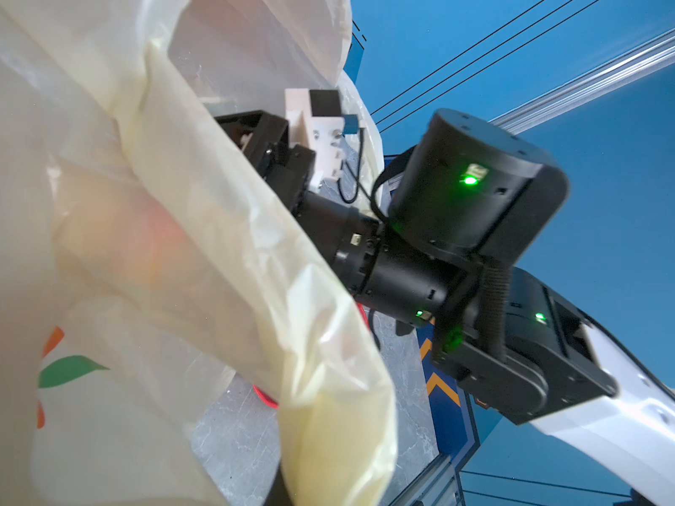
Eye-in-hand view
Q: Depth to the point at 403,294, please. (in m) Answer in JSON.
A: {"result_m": 0.171}
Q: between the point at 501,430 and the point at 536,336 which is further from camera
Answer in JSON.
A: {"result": "point at 501,430"}
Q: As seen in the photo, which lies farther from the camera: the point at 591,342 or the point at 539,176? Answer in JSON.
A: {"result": "point at 591,342"}
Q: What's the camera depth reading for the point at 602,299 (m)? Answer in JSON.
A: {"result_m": 0.632}
